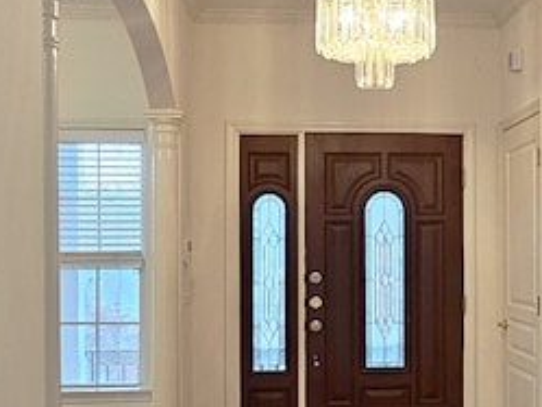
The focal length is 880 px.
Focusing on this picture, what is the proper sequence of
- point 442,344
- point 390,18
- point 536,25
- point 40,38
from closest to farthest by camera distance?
1. point 40,38
2. point 390,18
3. point 536,25
4. point 442,344

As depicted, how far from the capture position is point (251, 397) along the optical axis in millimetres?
5451

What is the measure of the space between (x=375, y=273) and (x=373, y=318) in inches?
11.3

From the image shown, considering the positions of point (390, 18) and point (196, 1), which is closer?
point (390, 18)

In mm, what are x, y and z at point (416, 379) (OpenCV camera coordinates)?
(917, 1110, 5439)

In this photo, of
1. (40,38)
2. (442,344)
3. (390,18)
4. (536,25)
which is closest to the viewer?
(40,38)

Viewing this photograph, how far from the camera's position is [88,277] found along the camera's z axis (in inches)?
218

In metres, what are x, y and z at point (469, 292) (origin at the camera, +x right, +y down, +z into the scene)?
(1.25, 0.56, 5.44)

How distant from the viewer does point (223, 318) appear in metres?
5.42

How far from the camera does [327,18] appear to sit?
3.62 meters

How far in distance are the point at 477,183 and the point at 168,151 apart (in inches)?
76.4

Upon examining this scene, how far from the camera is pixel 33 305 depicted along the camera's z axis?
2.09 metres

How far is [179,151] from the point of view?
4957mm

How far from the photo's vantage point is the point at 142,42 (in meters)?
4.11

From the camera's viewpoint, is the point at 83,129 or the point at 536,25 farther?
the point at 83,129

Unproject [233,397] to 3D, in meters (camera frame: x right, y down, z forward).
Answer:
(-0.22, 1.18, 5.43)

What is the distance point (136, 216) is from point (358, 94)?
5.08 feet

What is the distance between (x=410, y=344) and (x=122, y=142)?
2146mm

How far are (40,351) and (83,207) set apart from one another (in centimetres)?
348

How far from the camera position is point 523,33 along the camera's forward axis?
4.89 meters

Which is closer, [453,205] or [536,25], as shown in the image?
[536,25]

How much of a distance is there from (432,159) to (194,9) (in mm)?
1686

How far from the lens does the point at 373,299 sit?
5.46m
